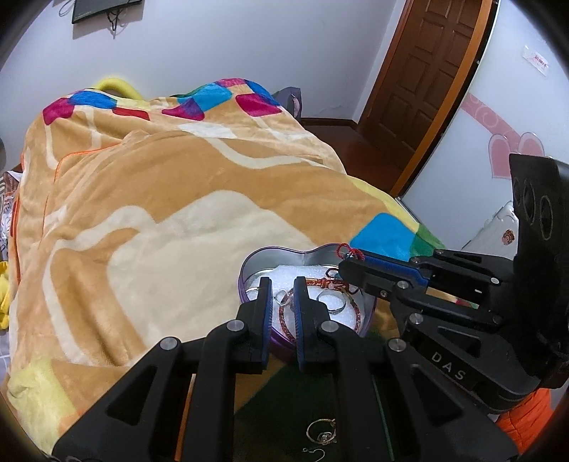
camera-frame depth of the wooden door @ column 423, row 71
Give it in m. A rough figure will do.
1.12 m
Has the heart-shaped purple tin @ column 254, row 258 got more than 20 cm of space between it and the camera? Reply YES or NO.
NO
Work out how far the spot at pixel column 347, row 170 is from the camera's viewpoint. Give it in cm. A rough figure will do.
147 cm
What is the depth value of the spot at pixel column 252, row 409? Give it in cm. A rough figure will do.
10 cm
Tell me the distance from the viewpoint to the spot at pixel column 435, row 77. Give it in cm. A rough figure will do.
106 cm
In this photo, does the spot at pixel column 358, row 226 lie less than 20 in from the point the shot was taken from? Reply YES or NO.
YES
